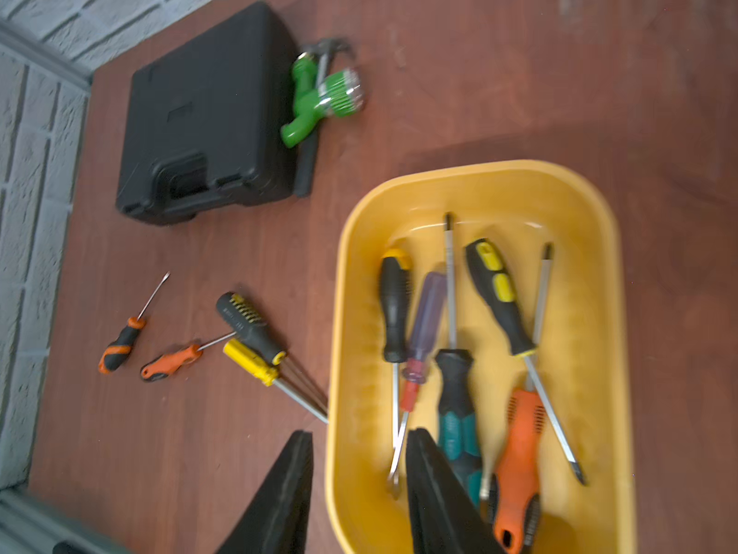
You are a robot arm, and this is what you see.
Of the point at column 391, row 452 and the point at column 256, row 29, the more distant from the viewpoint is the point at column 256, row 29.
The distance between the lens and the point at column 663, row 104 is 22 centimeters.
The camera depth at the point at column 394, row 486 is 25 centimeters.
From where the picture was taken, the point at column 499, row 109 is about 27 centimeters away.
The camera depth at the point at column 467, row 531 is 7 centimeters.
